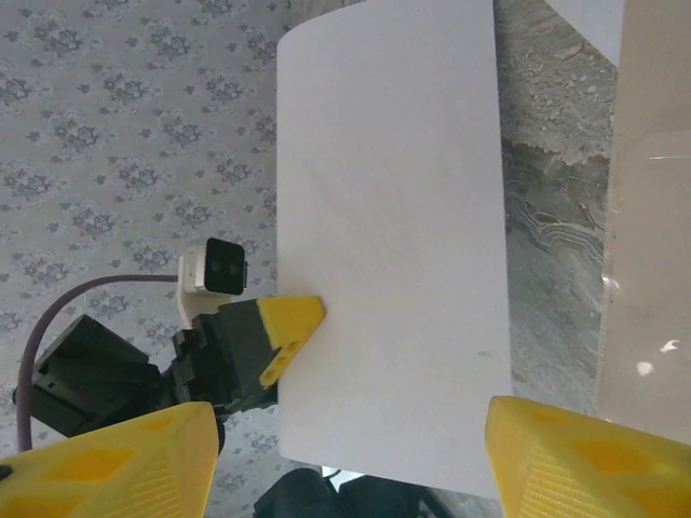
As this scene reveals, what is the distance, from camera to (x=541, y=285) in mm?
246

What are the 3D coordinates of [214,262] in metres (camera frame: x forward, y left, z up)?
(0.313, 0.099, -0.002)

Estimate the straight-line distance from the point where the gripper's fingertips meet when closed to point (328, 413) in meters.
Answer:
0.177

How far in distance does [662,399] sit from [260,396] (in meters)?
0.217

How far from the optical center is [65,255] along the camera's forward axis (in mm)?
560

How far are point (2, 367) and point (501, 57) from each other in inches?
26.75

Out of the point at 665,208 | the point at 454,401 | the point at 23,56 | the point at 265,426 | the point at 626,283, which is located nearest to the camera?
the point at 665,208

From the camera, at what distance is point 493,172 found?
0.226 metres

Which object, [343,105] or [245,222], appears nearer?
[343,105]

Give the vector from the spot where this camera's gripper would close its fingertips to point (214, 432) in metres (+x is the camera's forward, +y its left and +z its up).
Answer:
(0.001, 0.031, -0.003)

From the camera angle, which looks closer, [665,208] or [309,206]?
[665,208]

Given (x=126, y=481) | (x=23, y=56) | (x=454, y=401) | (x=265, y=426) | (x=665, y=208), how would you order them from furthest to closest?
(x=265, y=426), (x=23, y=56), (x=454, y=401), (x=665, y=208), (x=126, y=481)

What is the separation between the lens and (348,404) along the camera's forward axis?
0.253 meters

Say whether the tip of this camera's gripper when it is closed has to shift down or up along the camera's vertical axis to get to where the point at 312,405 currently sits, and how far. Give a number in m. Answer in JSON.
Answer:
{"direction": "down", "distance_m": 0.057}

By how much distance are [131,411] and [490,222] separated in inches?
10.94

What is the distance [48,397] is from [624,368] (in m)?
0.347

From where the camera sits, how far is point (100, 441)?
72 millimetres

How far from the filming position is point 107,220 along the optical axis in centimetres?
57.3

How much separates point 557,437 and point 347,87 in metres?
0.251

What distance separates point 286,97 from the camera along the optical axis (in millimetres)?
304

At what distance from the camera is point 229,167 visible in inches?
24.65

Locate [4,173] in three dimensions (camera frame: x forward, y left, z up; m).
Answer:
(0.520, 0.426, 0.108)

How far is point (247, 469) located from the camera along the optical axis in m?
0.719

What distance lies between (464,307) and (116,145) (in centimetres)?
53.4

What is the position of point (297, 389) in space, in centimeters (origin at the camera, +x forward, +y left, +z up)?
(27.4, 3.2, -8.4)

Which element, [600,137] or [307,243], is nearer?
[600,137]

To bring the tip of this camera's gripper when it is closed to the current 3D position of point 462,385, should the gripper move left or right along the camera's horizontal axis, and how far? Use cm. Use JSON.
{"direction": "right", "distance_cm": 5.9}
